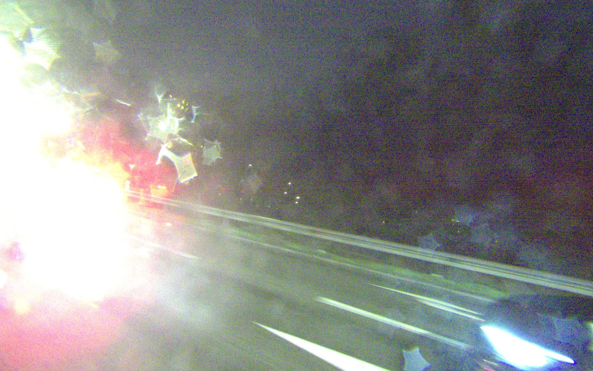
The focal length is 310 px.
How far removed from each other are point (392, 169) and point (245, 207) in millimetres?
10348

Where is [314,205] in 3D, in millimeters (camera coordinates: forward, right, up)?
(15371, 914, -964)

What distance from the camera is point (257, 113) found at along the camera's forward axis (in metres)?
3.12

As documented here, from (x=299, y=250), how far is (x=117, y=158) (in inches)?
1253

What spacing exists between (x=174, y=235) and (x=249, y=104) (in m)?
7.29

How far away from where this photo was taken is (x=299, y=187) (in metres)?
15.3

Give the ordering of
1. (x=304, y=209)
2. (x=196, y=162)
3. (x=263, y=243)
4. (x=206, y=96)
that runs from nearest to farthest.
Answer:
1. (x=206, y=96)
2. (x=263, y=243)
3. (x=304, y=209)
4. (x=196, y=162)

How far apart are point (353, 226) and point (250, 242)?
581 cm

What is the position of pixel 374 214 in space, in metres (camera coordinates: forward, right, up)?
(15.06, 3.83, -1.35)

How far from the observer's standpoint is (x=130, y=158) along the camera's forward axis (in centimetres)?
3490

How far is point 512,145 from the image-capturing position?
13.4m

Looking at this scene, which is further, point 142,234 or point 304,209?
point 304,209

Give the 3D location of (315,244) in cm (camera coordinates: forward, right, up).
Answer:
(1008, 63, -184)

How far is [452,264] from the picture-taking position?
299 inches

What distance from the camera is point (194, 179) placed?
2741cm

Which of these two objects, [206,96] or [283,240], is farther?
[283,240]

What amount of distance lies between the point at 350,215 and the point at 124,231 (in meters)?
9.71

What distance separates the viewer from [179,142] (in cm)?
2572

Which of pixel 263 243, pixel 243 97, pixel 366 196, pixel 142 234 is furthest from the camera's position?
pixel 366 196

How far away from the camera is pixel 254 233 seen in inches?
438

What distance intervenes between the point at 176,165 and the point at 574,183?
29254mm

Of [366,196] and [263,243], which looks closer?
[263,243]

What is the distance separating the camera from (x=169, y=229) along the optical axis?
10.3 metres
